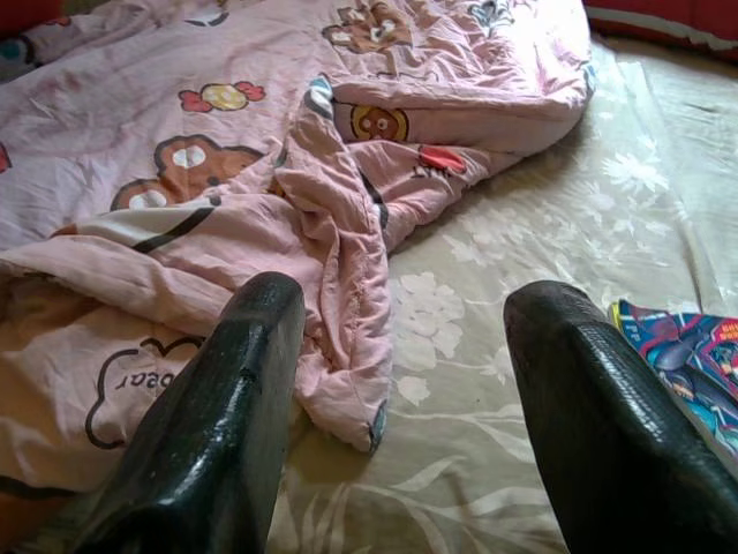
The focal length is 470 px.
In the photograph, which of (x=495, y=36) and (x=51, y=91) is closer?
(x=51, y=91)

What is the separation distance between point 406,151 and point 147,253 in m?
0.316

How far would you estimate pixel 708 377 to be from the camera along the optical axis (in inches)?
17.81

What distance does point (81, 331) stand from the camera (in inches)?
14.52

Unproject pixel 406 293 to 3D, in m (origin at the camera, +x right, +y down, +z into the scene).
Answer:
(0.037, 0.016, 0.497)

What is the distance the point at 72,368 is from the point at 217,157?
1.034 ft

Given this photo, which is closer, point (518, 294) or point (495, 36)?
point (518, 294)

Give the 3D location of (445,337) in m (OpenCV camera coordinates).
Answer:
(0.075, 0.059, 0.468)

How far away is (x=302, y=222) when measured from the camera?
471mm

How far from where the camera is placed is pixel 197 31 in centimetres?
71.9

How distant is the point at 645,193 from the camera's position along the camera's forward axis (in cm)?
66.0

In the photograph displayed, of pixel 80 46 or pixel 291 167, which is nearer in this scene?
pixel 291 167

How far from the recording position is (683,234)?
2.012 feet

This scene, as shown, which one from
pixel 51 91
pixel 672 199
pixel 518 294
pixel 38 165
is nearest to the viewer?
pixel 518 294

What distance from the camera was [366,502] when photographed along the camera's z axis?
370 millimetres

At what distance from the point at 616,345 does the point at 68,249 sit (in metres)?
0.415

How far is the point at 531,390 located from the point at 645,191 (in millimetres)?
696

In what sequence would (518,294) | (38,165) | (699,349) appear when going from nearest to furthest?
(518,294) < (699,349) < (38,165)

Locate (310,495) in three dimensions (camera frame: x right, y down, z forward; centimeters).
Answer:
(-4.9, 17.5, 37.4)

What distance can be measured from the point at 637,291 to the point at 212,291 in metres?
0.472

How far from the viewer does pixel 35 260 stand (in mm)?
360

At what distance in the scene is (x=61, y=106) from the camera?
0.564m
